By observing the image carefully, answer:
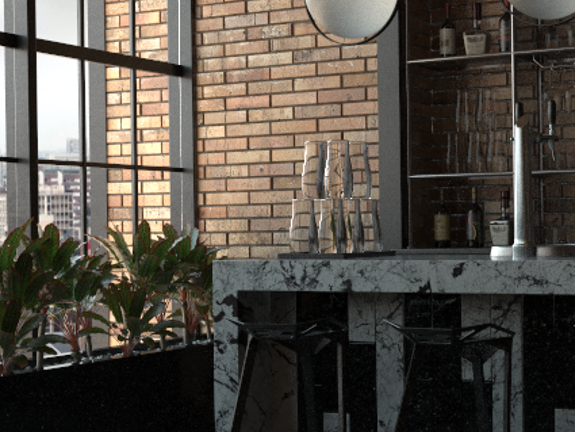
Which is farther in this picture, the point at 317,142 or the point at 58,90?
the point at 58,90

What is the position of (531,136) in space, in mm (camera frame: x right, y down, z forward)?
(805, -264, 3921)

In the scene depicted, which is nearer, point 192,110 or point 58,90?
point 58,90

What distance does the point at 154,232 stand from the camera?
6.40 metres

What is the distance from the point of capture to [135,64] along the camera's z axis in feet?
20.6

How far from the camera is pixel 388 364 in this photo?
401cm

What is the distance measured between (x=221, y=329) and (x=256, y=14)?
106 inches

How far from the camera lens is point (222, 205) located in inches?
256

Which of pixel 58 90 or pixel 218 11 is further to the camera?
pixel 218 11

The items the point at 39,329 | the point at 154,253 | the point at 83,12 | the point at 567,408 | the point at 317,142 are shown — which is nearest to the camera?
the point at 567,408

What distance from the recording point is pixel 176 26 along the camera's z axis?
21.6 feet

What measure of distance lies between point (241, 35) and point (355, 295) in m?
2.69

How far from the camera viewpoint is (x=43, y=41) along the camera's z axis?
5705 millimetres

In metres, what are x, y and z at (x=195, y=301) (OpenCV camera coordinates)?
(-0.47, 0.44, 6.28)

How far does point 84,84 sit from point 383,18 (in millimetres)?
2199

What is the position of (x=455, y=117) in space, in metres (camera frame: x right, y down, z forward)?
(0.83, -0.49, 5.93)

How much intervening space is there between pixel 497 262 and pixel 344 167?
85 cm

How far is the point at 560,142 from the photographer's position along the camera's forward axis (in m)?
5.90

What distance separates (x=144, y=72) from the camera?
6347 millimetres

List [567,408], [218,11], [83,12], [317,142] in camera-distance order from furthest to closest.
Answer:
[218,11]
[83,12]
[317,142]
[567,408]

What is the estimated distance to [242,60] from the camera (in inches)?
253

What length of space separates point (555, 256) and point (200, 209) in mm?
3021

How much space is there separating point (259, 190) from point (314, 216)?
6.96 feet
